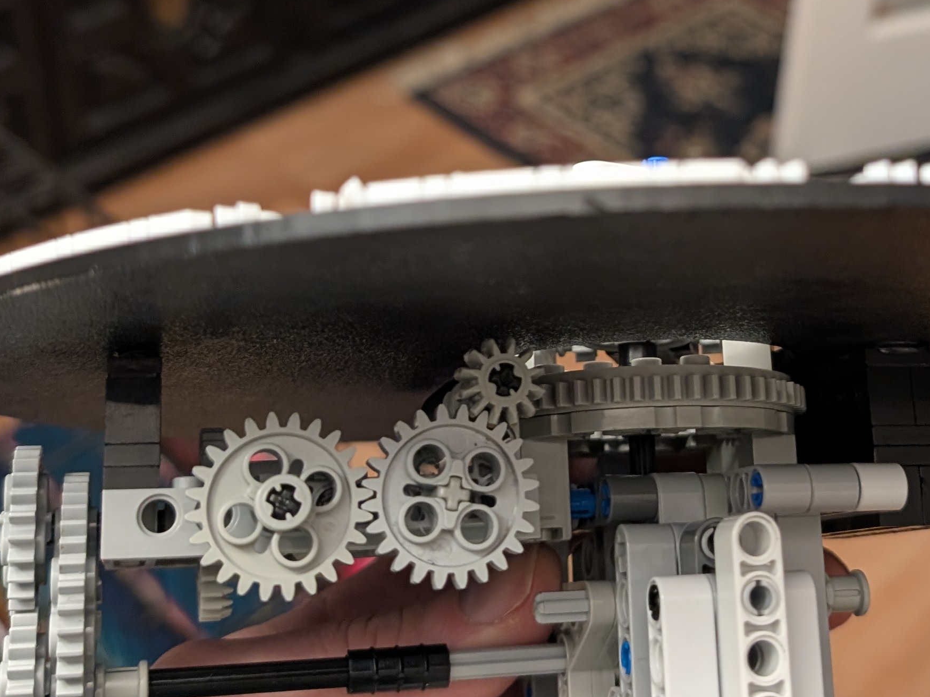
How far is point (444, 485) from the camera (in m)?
0.21
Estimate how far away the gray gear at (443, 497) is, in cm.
21.6
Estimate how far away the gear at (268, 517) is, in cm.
21.0
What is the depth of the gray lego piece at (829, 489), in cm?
24.1
